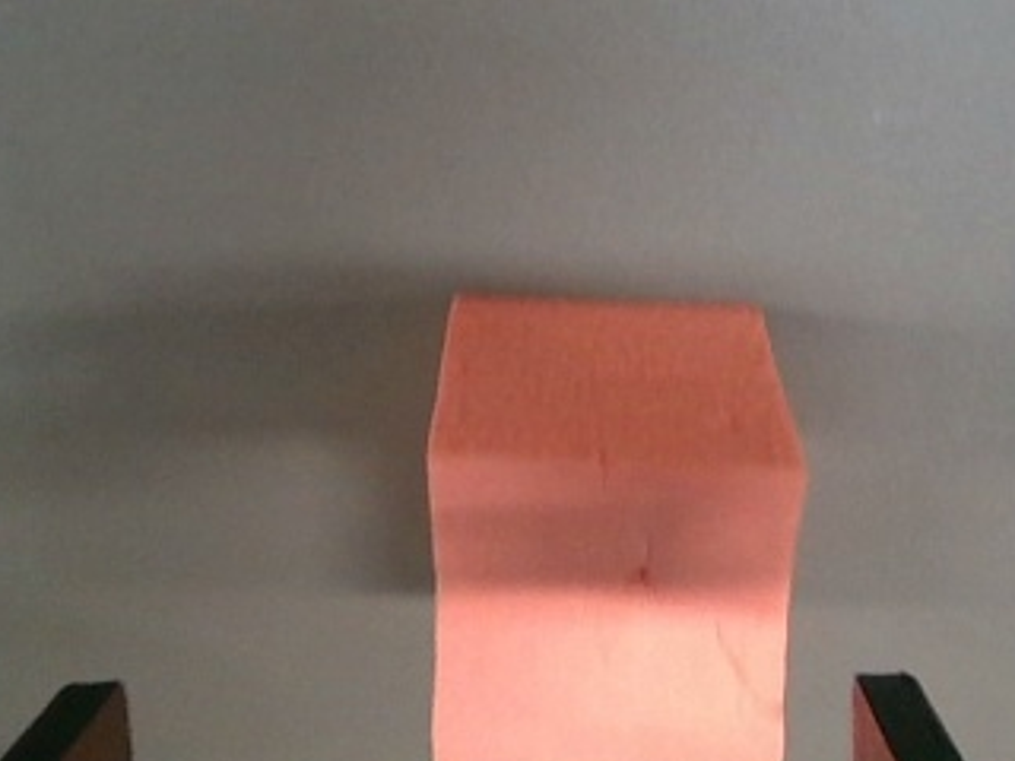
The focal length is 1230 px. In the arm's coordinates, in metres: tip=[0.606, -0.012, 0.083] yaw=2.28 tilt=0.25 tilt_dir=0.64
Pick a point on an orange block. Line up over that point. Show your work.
Orange block: pixel (610, 537)
Where the gripper would land: (507, 570)
Gap right in the image ≈ 0.015 m
Gap up in the image ≈ 0.005 m
Image right, in the arm's axes = (cos(yaw), sin(yaw)) = (cos(2.28), sin(2.28)) = (-0.651, 0.759)
Image up, in the arm's axes = (-sin(yaw), cos(yaw)) = (-0.759, -0.651)
Move = gap right * image right + gap up * image up = 0.015 * (-0.651, 0.759) + 0.005 * (-0.759, -0.651) = (-0.014, 0.008) m
New position = tip + move = (0.606, -0.012) + (-0.014, 0.008) = (0.592, -0.004) m
Distance to move = sqrt((-0.014)^2 + 0.008^2) = 0.016 m
Already lined up (within 0.02 m)? 0.016 < 0.02, so yes
